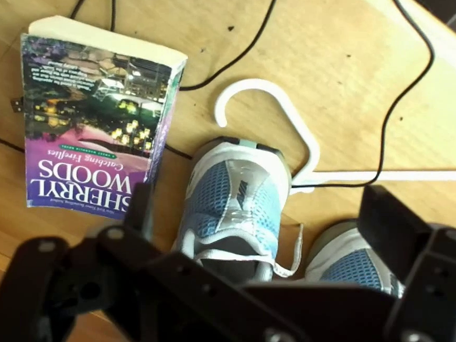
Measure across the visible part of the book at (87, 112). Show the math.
Actual span ≈ 15.6 cm
Opposite edges: (63, 208), (108, 30)
Span in the image = √((108 − 63)² + (208 − 30)²) = 184 px
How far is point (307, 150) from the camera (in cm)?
33.0
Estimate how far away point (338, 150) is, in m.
0.325
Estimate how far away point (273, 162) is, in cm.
32.2
